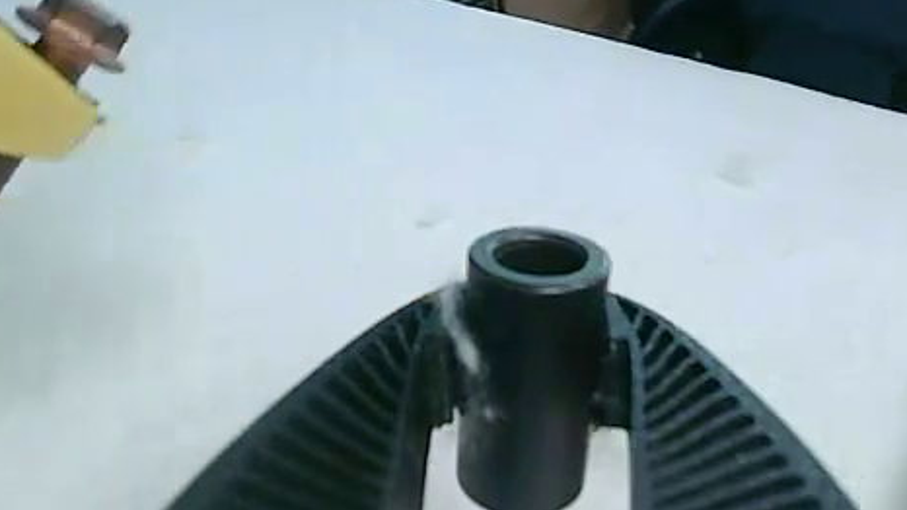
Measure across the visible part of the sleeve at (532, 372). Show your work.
Real size ≈ 2.0 cm
Opposite edges: (460, 372), (606, 372)
Apparent size = 606 - 460 = 146 px
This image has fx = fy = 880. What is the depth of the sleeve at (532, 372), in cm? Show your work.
Distance = focal length · real size / apparent size = 880 · 2.0 / 146 = 12.1 cm
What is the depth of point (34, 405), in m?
0.269
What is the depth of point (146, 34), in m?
0.505
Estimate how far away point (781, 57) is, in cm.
50.1
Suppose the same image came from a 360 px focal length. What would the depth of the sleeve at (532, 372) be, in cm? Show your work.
Distance = focal length · real size / apparent size = 360 · 2.0 / 146 = 4.9 cm
